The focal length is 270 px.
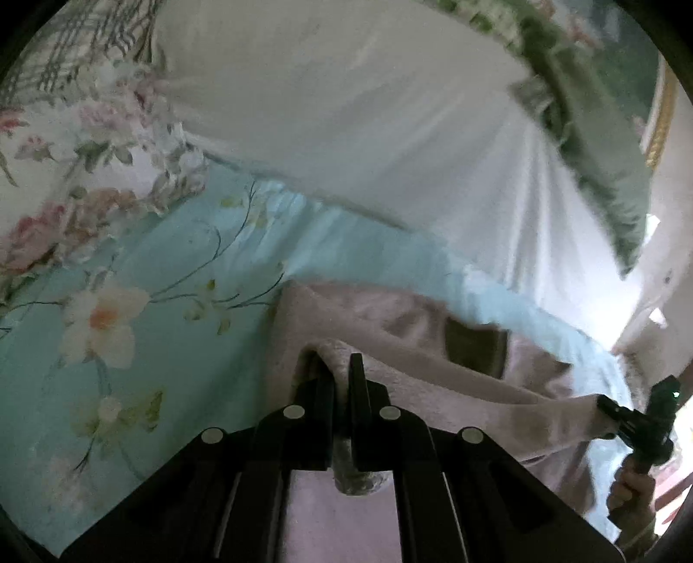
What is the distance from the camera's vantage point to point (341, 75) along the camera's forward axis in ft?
0.83

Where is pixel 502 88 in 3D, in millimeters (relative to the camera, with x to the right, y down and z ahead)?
(218, -278, 234)

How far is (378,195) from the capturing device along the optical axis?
14.12 inches

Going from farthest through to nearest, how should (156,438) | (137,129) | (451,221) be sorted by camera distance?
(451,221)
(137,129)
(156,438)

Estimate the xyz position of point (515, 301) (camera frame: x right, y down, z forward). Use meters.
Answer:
(0.325, 0.017, 0.427)

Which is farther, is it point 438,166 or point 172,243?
point 438,166

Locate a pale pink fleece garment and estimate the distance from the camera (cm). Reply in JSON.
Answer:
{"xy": [416, 347], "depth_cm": 25.8}

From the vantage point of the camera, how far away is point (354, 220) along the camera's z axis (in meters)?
0.36

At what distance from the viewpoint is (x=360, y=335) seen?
22.9cm

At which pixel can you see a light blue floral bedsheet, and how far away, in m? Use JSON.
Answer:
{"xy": [173, 269], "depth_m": 0.218}

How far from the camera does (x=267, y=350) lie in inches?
8.32

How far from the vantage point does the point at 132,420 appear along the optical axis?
12.8cm

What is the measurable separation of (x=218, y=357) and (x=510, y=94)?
1.517ft

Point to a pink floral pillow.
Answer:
(87, 143)

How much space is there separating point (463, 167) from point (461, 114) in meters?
0.08

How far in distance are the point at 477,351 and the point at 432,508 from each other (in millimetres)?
301

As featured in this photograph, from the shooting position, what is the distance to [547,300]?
0.46m

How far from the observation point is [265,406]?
0.18 meters

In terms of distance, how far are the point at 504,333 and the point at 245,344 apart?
325mm

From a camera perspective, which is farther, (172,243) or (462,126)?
(462,126)

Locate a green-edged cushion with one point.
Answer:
[585,143]

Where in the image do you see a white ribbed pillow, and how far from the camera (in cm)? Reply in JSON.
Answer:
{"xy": [347, 108], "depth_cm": 28.1}
